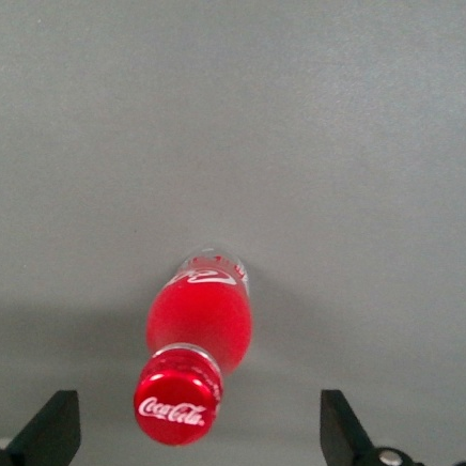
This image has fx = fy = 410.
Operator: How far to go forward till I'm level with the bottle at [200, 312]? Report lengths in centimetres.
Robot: 2.0 centimetres
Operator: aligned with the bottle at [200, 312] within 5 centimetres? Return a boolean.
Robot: true
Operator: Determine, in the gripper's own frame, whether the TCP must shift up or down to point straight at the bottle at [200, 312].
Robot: up
